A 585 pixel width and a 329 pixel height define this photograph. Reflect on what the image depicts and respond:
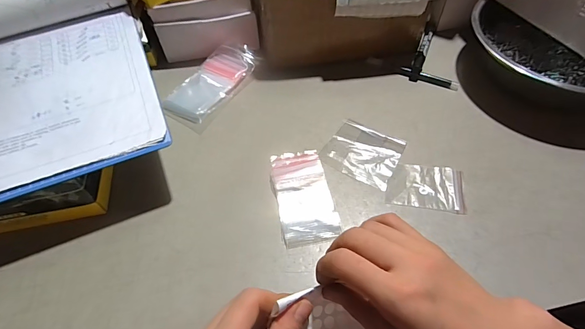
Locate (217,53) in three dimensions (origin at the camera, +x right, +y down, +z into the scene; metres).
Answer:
(-0.120, -0.178, 0.537)

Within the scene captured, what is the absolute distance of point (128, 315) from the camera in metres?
0.322

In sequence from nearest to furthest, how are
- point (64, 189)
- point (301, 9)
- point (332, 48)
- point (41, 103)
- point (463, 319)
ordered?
point (463, 319) < point (64, 189) < point (41, 103) < point (301, 9) < point (332, 48)

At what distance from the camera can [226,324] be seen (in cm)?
23.2

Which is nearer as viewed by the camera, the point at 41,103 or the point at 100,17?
the point at 41,103

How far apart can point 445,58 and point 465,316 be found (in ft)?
1.475

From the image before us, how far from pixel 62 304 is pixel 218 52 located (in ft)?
1.294

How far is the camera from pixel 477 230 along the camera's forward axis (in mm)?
362

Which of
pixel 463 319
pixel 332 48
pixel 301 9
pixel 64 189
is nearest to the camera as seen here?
pixel 463 319

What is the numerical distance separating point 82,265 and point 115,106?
6.95 inches

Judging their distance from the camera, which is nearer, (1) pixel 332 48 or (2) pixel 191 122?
(2) pixel 191 122

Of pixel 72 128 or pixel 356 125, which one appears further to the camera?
pixel 356 125

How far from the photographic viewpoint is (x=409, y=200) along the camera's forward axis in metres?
0.386

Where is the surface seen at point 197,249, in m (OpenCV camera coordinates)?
(-0.101, 0.091, 0.359)

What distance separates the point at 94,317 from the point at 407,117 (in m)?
0.434

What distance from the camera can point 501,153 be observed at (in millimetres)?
418

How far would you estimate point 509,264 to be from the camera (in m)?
0.340

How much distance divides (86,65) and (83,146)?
13.8 cm

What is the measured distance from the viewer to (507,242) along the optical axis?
13.98 inches

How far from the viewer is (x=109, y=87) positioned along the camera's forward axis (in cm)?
39.8

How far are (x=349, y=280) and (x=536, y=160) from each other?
0.332m

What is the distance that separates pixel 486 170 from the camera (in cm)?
40.5

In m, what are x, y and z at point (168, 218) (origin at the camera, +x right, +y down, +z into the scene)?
(-0.142, 0.061, 0.383)
